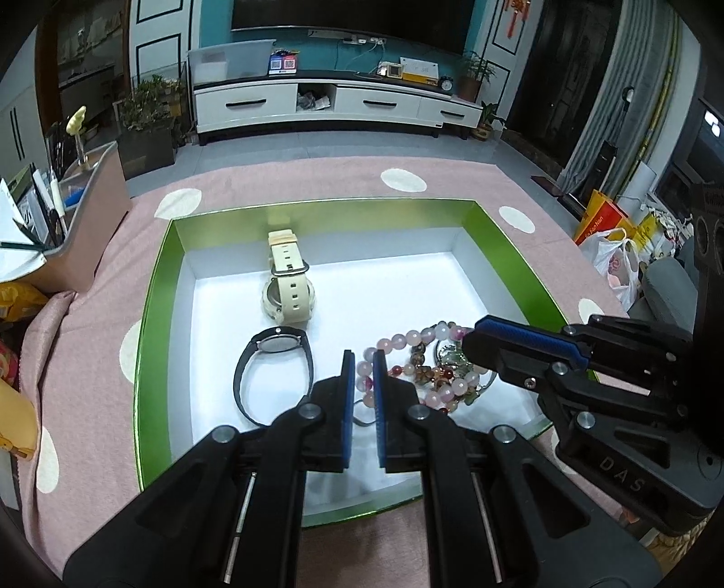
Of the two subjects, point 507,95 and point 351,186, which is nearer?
point 351,186

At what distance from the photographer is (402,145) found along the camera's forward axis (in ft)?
5.33

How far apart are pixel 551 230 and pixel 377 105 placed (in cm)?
156.9

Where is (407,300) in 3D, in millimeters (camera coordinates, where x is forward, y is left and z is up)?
(251, -41, -12)

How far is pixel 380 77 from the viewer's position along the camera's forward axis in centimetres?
149.1

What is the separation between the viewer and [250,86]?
115.5 cm

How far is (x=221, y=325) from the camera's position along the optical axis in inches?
8.08

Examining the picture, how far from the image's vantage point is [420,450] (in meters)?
0.07

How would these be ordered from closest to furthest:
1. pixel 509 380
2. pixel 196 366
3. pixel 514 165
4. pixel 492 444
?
pixel 492 444 → pixel 509 380 → pixel 196 366 → pixel 514 165

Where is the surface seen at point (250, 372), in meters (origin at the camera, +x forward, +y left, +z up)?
(0.186, 0.082, -0.063)

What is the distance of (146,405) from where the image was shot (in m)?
0.10

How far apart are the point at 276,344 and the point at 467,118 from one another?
2276 mm

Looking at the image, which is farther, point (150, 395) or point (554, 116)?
point (554, 116)

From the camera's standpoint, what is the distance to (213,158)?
1234 millimetres

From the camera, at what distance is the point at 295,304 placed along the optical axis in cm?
17.9

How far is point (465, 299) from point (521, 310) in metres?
0.06

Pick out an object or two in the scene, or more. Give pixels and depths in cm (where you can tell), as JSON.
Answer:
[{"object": "black watch", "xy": [273, 366], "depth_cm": 19.2}, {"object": "pink bead bracelet", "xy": [426, 336]}, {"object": "white floor", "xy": [369, 294], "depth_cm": 24.8}, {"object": "TV cabinet", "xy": [335, 103], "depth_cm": 143.4}, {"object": "cream watch", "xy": [287, 280], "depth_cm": 17.4}]

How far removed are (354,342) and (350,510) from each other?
0.14 meters
